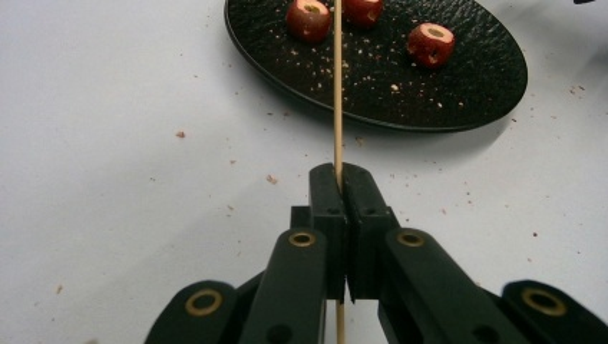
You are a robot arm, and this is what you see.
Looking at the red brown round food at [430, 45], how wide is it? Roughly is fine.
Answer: 1 inch
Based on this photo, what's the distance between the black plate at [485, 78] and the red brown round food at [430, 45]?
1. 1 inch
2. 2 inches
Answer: 2
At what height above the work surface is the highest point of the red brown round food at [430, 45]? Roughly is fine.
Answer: 1 inch
